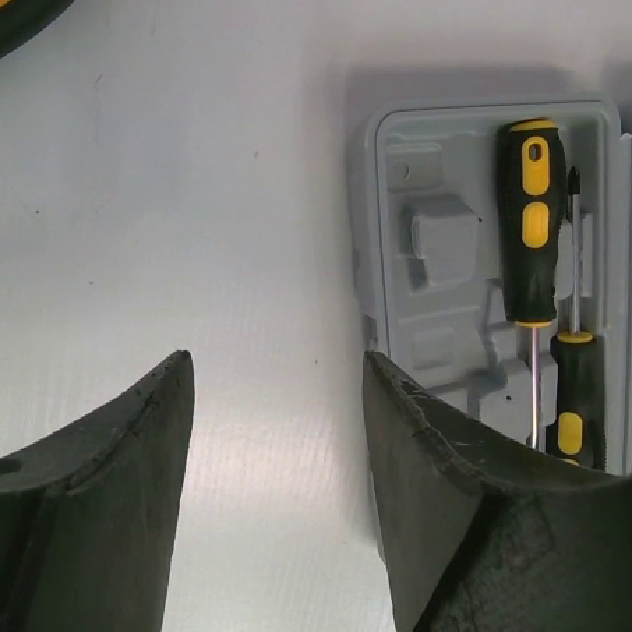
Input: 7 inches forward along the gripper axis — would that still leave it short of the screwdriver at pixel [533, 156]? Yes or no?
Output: No
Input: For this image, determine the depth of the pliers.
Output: Approx. 6.1 inches
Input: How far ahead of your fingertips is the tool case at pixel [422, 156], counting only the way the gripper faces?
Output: Approx. 4.0 inches
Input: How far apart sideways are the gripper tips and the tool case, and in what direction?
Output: Right: 2.3 inches
